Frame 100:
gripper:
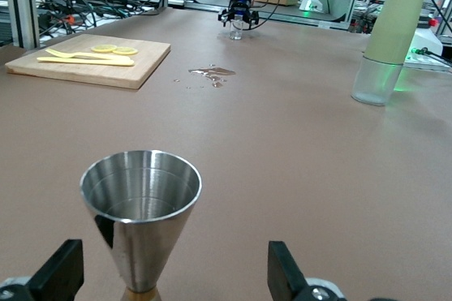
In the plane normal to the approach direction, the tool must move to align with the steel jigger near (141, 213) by 15 mm left and 24 mm up.
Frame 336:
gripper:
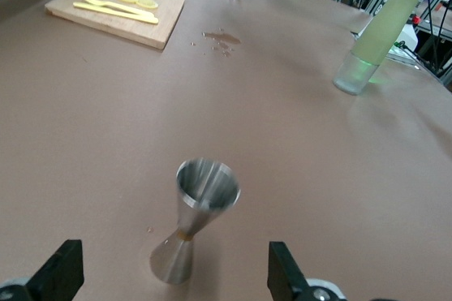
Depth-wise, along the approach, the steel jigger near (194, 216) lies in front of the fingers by 83 mm.
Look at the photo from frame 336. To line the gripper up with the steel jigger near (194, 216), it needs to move 8 mm right.
